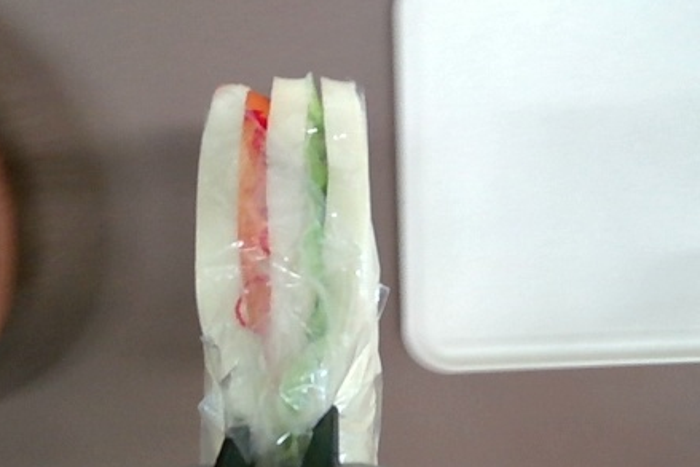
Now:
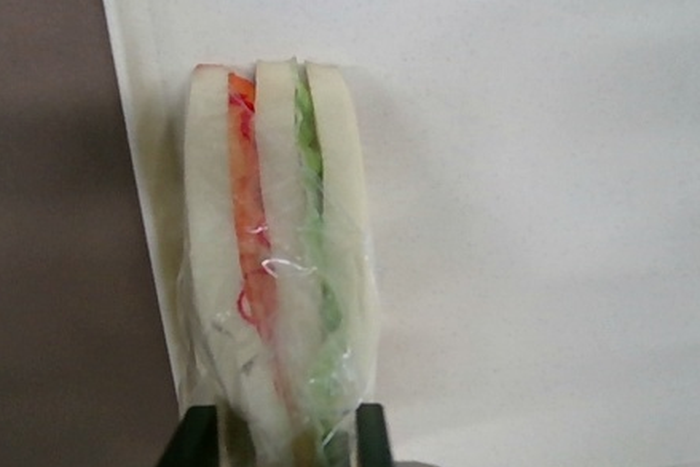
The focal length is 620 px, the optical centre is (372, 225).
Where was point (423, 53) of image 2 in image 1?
[548, 75]
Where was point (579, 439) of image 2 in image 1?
[621, 306]
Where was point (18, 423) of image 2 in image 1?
hidden
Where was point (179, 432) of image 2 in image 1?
on the gripper
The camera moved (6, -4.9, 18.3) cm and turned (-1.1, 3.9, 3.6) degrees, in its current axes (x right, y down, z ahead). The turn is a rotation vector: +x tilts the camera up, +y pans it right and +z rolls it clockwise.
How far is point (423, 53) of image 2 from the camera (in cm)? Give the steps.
In image 1: (548, 75)
Lens distortion: small
Corrected for the turn = (548, 75) rotated by (1.1, -3.9, -3.6) degrees = (494, 56)
Shift in x = 494 − 423 = 71 px
Pixels from centre = 494 − 372 = 122 px
Depth = (focal length × move right − pixels from centre × move ahead) / shift = (620 × 6 − 122 × 18.3) / 71 = (3720 − 2232.6) / 71 = 1487.4 / 71 = 20.9 cm
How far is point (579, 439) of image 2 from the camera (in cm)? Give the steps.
In image 1: (621, 306)
Lens distortion: small
Corrected for the turn = (621, 306) rotated by (1.1, -3.9, -3.6) degrees = (577, 278)
Shift in y = 278 − 439 = -161 px
Pixels from centre = 278 − 225 = 53 px
Depth = (focal length × move down − pixels from centre × move ahead) / shift = (620 × (-4.9) − 53 × 18.3) / (-161) = (-3038 − 969.9) / (-161) = -4007.9 / (-161) = 24.9 cm
